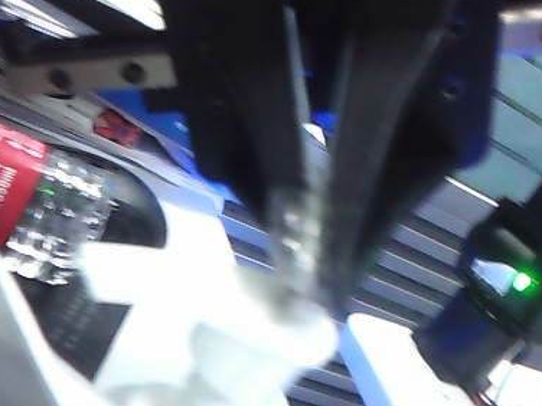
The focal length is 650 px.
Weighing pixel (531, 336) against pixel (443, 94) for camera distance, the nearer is pixel (443, 94).
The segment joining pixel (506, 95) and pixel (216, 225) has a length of 0.59 metres.
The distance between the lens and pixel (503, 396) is 0.54 metres.
